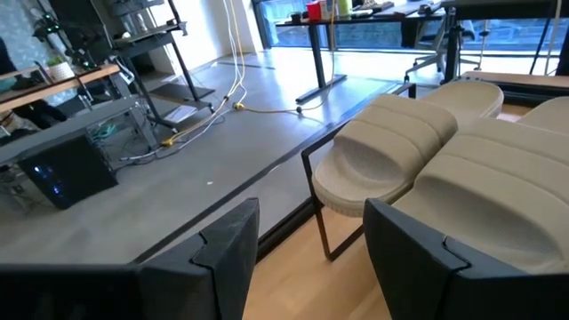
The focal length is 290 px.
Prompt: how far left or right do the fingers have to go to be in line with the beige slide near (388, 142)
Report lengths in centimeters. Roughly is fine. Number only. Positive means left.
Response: -8

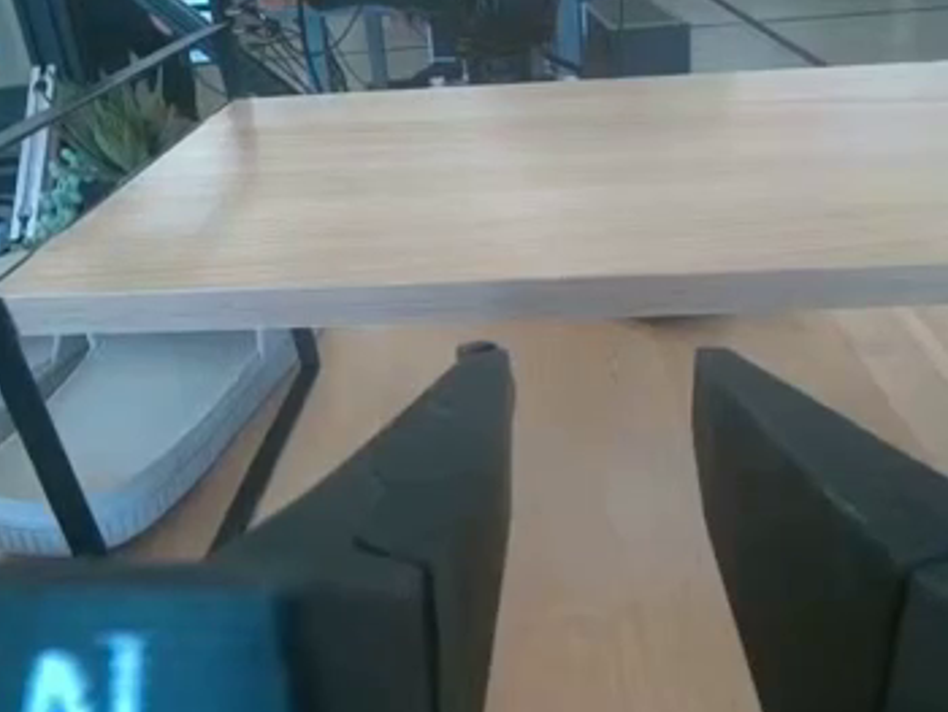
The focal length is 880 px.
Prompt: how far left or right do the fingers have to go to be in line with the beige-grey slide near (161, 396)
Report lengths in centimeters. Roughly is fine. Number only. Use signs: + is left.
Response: 19

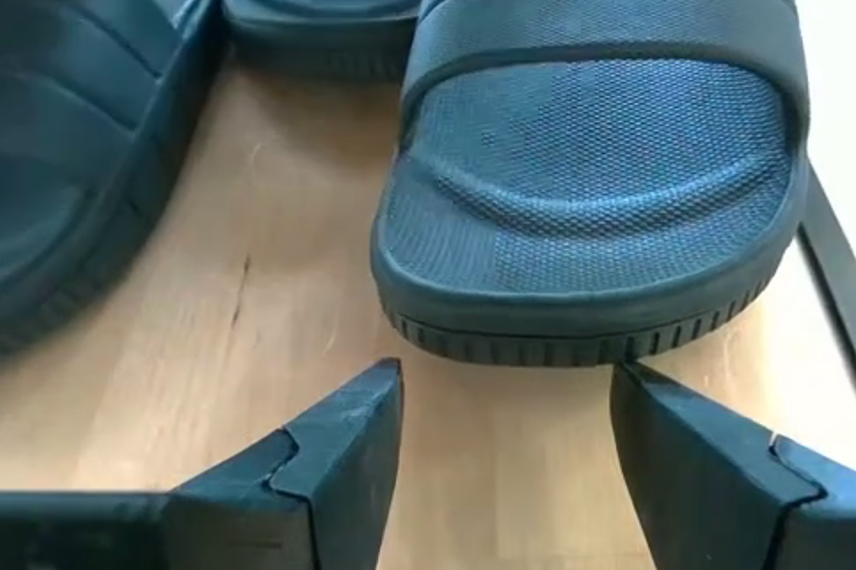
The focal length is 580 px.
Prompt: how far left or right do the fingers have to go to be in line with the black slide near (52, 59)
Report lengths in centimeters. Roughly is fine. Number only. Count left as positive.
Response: 12

